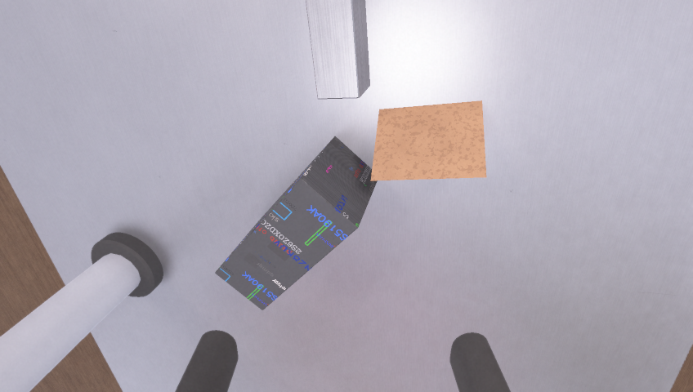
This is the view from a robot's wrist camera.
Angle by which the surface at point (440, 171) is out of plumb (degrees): 32
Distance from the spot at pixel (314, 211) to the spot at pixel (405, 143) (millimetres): 89
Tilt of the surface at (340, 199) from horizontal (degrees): 90
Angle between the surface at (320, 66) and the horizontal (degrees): 0
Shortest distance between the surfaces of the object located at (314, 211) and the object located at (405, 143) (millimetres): 20
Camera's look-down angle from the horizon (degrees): 58
